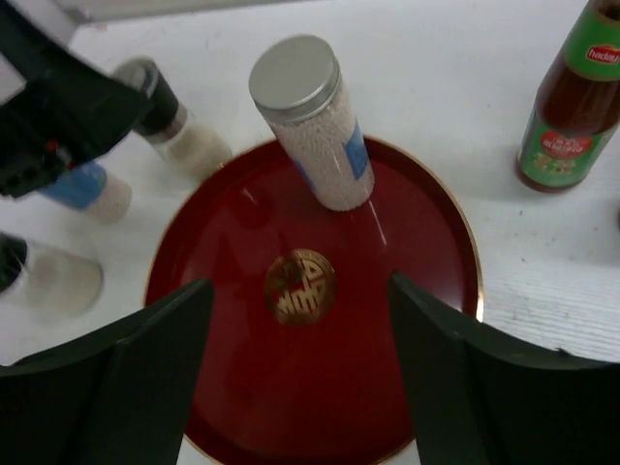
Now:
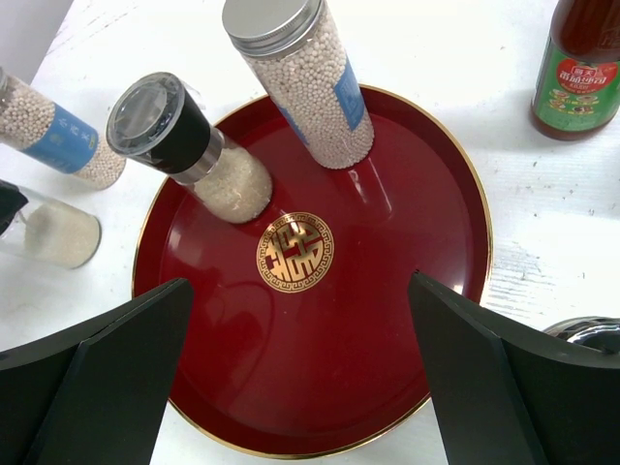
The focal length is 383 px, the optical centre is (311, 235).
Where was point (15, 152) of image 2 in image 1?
hidden
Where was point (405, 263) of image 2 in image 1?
hidden
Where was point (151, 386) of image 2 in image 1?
on the gripper
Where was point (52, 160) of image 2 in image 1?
[63, 195]
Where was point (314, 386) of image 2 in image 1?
[321, 418]
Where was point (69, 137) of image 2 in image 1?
[81, 177]
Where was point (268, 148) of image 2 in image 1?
[274, 188]
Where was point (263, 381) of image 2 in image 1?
[271, 413]
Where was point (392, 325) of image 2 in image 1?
[394, 360]
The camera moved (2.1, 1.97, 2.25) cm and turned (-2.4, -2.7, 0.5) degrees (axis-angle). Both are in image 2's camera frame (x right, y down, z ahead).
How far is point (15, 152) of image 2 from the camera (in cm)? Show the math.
Same point in image 1: hidden, so can't triangulate
Depth ≈ 53.4 cm
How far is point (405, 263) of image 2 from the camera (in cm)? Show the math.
Same point in image 1: hidden, so can't triangulate
Depth ≈ 28.4 cm
